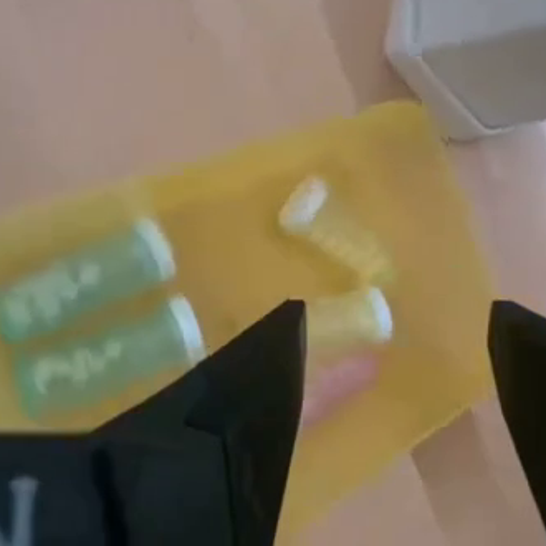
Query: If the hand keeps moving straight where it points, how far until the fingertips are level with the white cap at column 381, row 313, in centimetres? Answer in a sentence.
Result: The remaining forward travel before the fingers are even with the white cap at column 381, row 313 is 14.4 cm.
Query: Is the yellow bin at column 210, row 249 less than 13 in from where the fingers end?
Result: yes
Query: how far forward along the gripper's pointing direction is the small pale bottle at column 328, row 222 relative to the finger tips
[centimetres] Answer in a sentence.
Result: Only counting the approach direction, the small pale bottle at column 328, row 222 is forward of the fingertip plane by 17.2 cm.
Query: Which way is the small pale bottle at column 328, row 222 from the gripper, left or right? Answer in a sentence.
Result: Relative to my fingers, the small pale bottle at column 328, row 222 is on my left.
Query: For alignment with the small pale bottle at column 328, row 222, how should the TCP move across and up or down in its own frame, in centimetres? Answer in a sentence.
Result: To line the gripper up with the small pale bottle at column 328, row 222 in its own frame, it should move 1.6 cm to the left and 3.0 cm down.
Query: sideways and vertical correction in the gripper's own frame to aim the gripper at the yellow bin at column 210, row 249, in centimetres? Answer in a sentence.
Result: To line the gripper up with the yellow bin at column 210, row 249 in its own frame, it should move 7.0 cm to the left and 3.1 cm down.
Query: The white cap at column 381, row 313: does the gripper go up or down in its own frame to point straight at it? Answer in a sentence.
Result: For pointing at the white cap at column 381, row 313, the required vertical shift in the end effector's frame is down.
